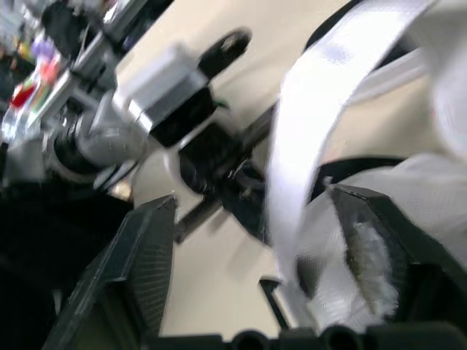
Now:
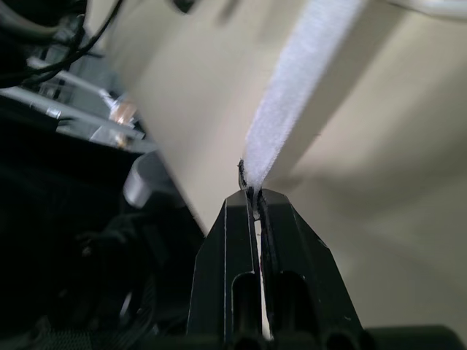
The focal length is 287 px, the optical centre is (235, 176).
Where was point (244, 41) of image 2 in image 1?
[215, 246]
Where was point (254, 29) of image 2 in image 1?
[222, 242]
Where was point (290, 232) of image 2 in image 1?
on the gripper
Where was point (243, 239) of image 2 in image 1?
on the gripper
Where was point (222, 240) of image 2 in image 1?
on the gripper
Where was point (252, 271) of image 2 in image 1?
on the gripper
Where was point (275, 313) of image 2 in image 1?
on the gripper
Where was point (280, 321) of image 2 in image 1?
on the gripper
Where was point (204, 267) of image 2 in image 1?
on the gripper
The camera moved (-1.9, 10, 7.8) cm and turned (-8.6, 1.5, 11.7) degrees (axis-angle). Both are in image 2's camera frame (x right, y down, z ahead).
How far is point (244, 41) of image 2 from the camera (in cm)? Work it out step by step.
In image 1: (215, 246)
Lens distortion: small
Without the rotation = (215, 246) rotated by (8.6, -1.5, -11.7) degrees = (218, 205)
Disparity in y = 205 − 41 = 164 px
Pixels from centre = 205 − 176 = 29 px
Depth = (focal length × move down − pixels from centre × move ahead) / disparity = (287 × 10 − 29 × 7.8) / 164 = (2870 − 226.2) / 164 = 2643.8 / 164 = 16.1 cm
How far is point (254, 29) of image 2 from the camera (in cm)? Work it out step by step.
In image 1: (222, 242)
Lens distortion: small
Without the rotation = (222, 242) rotated by (8.6, -1.5, -11.7) degrees = (224, 200)
Disparity in y = 200 − 29 = 171 px
Pixels from centre = 200 − 176 = 24 px
Depth = (focal length × move down − pixels from centre × move ahead) / disparity = (287 × 10 − 24 × 7.8) / 171 = (2870 − 187.2) / 171 = 2682.8 / 171 = 15.7 cm
